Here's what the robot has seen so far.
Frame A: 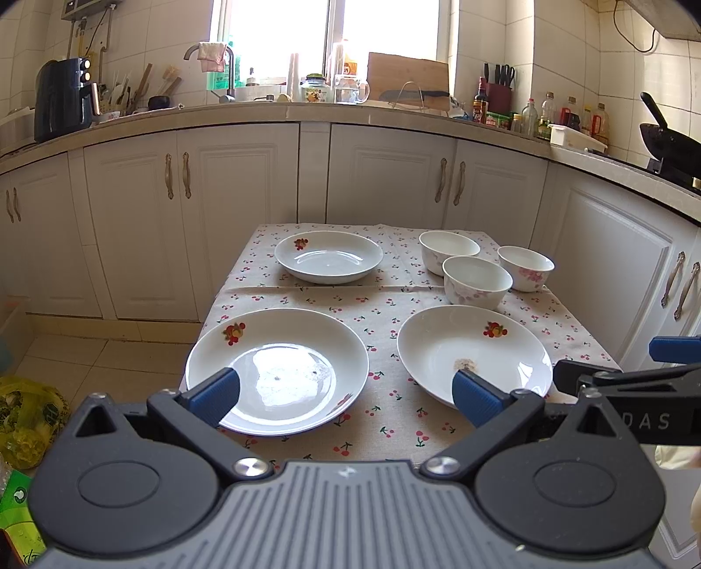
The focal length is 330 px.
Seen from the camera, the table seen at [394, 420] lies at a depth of 29 centimetres.
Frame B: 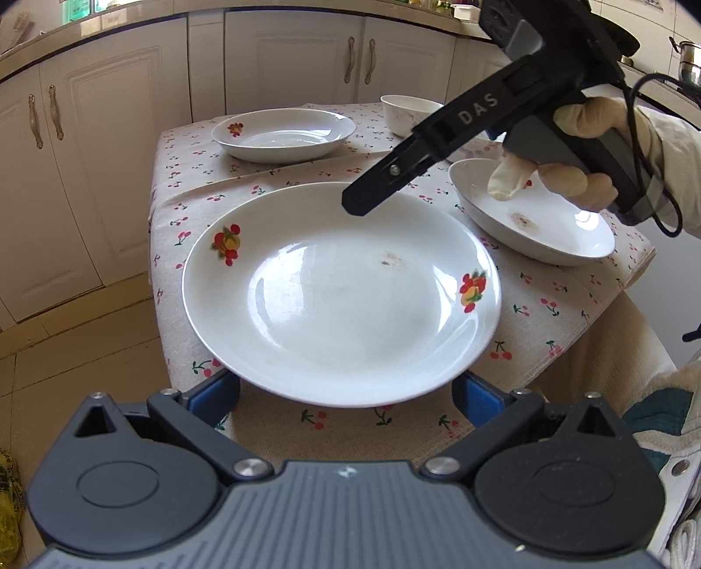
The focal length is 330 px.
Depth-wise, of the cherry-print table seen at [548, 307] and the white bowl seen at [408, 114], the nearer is the cherry-print table.
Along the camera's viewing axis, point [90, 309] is 78 centimetres out.
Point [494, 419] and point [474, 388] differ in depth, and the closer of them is point [494, 419].
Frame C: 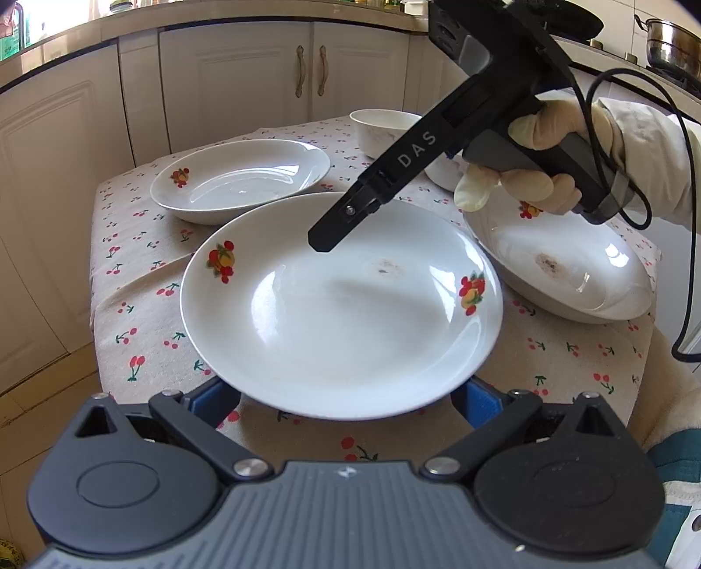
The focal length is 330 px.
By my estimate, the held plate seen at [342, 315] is 18 centimetres from the camera.
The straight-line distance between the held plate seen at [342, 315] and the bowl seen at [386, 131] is 26 centimetres.
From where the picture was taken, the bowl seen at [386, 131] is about 34 centimetres away.
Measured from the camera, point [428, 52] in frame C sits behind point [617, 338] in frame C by 60 centimetres.
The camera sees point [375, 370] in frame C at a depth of 16 centimetres.
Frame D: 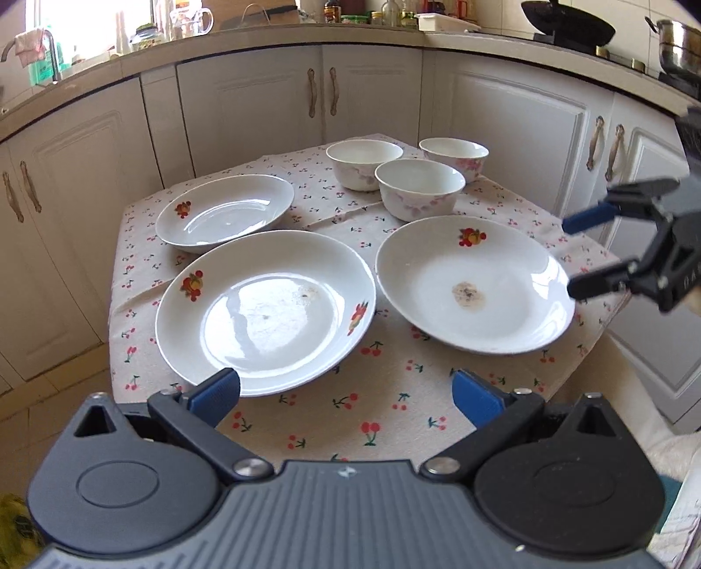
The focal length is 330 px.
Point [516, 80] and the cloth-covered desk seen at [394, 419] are 88 centimetres apart.
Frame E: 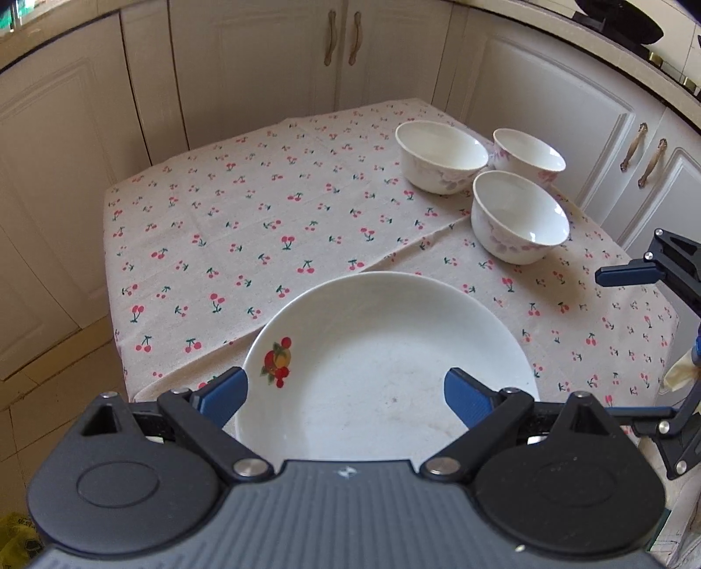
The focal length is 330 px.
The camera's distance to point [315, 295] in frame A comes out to 47 centimetres.
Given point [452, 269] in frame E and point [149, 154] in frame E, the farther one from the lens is point [149, 154] in frame E.
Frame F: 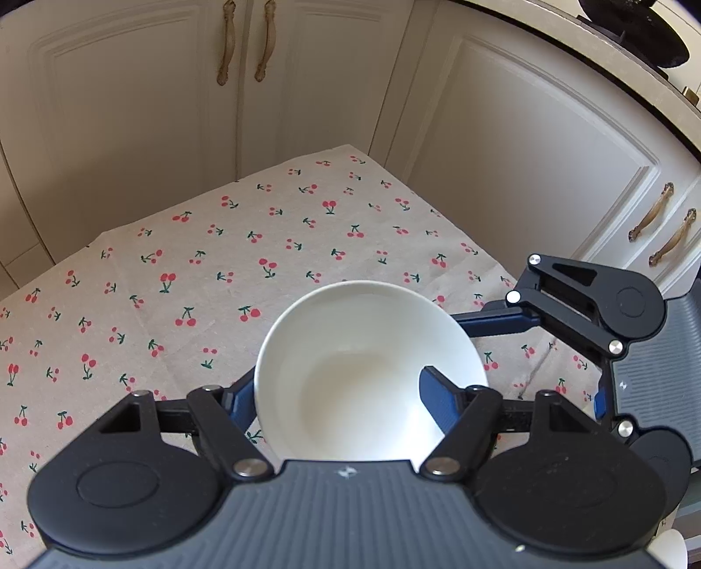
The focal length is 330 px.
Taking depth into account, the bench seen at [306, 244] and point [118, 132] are 35 centimetres apart.
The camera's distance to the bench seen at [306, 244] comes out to 25 centimetres.
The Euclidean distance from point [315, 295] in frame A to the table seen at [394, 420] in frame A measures 24 centimetres.
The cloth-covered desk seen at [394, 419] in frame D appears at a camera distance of 20 centimetres.
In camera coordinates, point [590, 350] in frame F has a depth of 12 centimetres.
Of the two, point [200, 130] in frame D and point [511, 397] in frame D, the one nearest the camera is point [511, 397] in frame D.
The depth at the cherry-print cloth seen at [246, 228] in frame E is 30 centimetres.
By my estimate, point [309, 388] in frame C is 14 centimetres from the camera.
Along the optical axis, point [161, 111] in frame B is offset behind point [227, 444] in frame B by 52 centimetres.
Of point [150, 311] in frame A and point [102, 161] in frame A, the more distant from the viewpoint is point [150, 311] in frame A.
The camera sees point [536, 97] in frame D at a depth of 62 centimetres.
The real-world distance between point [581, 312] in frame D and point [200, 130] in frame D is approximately 82 centimetres.
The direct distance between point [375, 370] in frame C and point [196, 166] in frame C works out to 31 centimetres.
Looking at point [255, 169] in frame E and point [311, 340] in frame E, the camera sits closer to point [311, 340] in frame E.
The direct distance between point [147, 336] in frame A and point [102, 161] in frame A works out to 69 centimetres.
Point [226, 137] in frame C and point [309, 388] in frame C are 72 centimetres apart.
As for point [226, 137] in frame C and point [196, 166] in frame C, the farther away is point [226, 137] in frame C.
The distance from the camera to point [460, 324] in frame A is 40 centimetres.
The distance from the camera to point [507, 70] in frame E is 64 centimetres.
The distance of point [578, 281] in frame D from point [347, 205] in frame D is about 31 centimetres.
